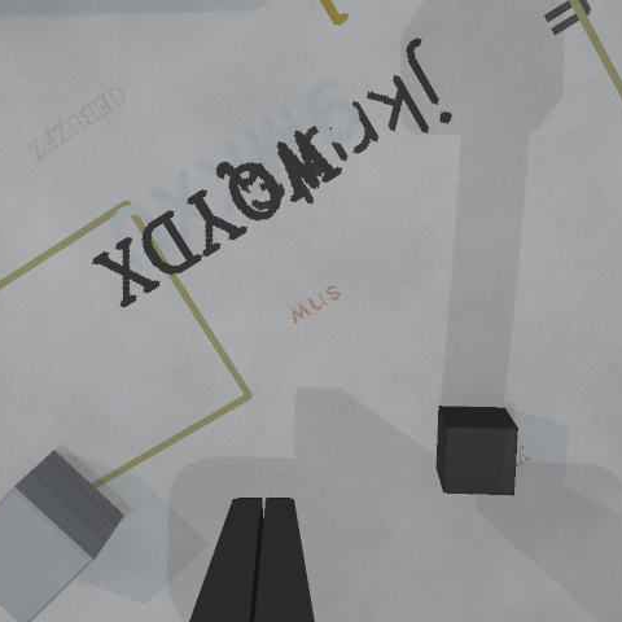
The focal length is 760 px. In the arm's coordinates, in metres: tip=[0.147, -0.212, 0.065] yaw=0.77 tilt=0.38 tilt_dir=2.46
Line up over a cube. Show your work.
Cube: pixel (476, 450)
Spot straight below the gripper: (289, 421)
Gap right in the picture ≈ 0.044 m
Gap up in the picture ≈ -0.001 m
Picture right, in the arm's axes = (cos(yaw), sin(yaw)) = (cos(0.77), sin(0.77)) = (0.718, 0.696)
Picture up, in the arm's axes = (-sin(yaw), cos(yaw)) = (-0.696, 0.718)
Move = gap right * picture right + gap up * picture up = 0.044 * (0.718, 0.696) + (-0.001) * (-0.696, 0.718) = (0.032, 0.030) m
Target = tip + move = (0.147, -0.212) + (0.032, 0.030) = (0.179, -0.182) m
Distance to move = sqrt(0.032^2 + 0.030^2) = 0.044 m
Lined up before the move (within 0.02 m)? 0.044 >= 0.02, so no
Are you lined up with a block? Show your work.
Block: pixel (38, 538)
Spot straight below the gripper: (289, 421)
Gap right in the picture ≈ -0.056 m
Gap up in the picture ≈ -0.021 m
Picture right, in the arm's axes = (cos(yaw), sin(yaw)) = (cos(0.77), sin(0.77)) = (0.718, 0.696)
Picture up, in the arm's axes = (-sin(yaw), cos(yaw)) = (-0.696, 0.718)
Move = gap right * picture right + gap up * picture up = -0.056 * (0.718, 0.696) + (-0.021) * (-0.696, 0.718) = (-0.026, -0.054) m
Target = tip + move = (0.147, -0.212) + (-0.026, -0.054) = (0.121, -0.266) m
Distance to move = sqrt((-0.026)^2 + (-0.054)^2) = 0.060 m
Lined up (within 0.02 m)? 0.060 >= 0.02, so no
